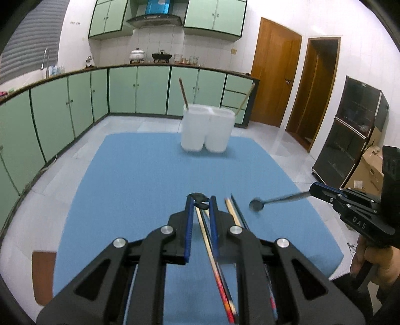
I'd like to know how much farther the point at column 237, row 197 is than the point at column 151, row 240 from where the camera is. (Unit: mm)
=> 258 millimeters
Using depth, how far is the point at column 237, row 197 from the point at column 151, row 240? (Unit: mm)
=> 280 millimeters
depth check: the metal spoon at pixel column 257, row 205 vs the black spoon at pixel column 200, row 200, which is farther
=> The metal spoon
